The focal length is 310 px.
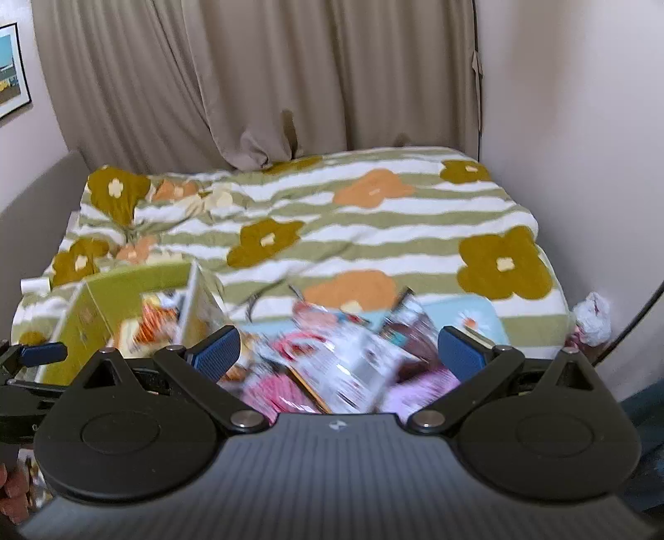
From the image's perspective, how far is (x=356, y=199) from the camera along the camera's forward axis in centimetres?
102.9

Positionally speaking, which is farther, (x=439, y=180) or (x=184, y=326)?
(x=439, y=180)

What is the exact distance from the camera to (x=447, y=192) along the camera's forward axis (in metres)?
1.00

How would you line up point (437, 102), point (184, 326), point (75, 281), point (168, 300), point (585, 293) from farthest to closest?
point (437, 102), point (75, 281), point (585, 293), point (168, 300), point (184, 326)

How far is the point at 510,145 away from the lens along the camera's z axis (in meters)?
1.07

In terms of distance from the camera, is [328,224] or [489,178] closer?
[328,224]

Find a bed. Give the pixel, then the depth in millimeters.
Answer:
[373, 233], 905 millimeters

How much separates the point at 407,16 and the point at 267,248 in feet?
3.67

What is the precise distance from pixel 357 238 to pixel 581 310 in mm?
712

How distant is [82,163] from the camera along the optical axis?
1.21 m

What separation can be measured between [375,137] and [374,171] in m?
0.39

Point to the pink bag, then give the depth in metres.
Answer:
(273, 395), 0.308 metres

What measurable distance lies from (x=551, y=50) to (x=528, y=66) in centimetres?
15.1

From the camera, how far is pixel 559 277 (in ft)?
2.87

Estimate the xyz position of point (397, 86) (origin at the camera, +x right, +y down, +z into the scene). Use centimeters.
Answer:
(26.5, -76.7, 121.3)

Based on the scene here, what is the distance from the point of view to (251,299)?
0.77 meters

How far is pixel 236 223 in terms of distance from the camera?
3.408 feet

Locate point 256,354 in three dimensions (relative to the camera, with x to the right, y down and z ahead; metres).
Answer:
(-0.107, 0.125, 0.381)

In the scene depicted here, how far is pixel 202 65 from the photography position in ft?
3.31
